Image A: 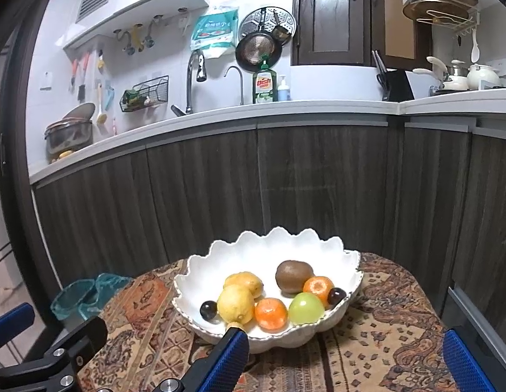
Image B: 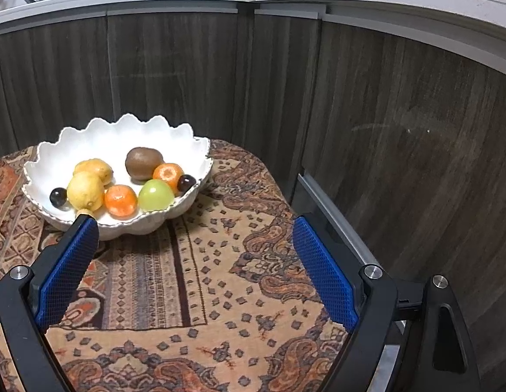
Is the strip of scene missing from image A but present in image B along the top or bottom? Bottom.
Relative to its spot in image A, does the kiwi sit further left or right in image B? Left.
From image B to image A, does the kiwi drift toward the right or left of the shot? Right.
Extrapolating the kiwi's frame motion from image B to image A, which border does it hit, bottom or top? Bottom.
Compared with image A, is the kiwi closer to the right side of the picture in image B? No.
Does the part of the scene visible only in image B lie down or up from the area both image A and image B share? Down.
